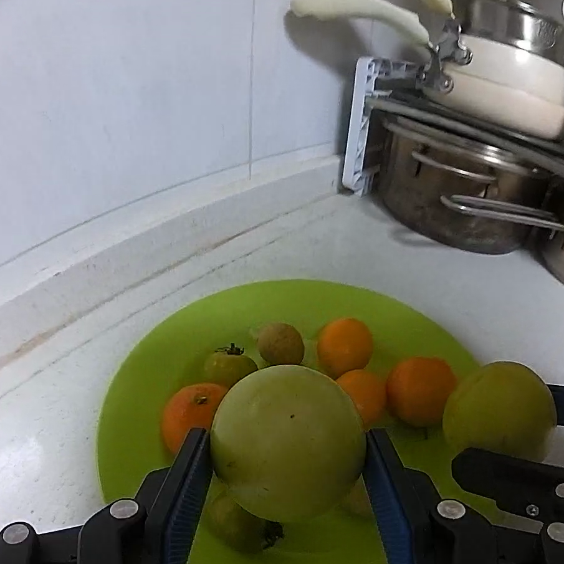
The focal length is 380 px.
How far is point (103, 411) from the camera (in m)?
0.181
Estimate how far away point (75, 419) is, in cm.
19.9
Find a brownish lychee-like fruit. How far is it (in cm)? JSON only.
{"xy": [282, 343], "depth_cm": 21.7}
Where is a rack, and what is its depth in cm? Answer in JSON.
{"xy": [358, 121], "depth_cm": 35.2}
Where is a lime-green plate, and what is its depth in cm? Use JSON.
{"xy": [141, 408], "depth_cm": 18.9}
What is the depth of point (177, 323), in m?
0.232
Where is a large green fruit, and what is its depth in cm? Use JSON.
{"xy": [288, 414], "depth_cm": 9.9}
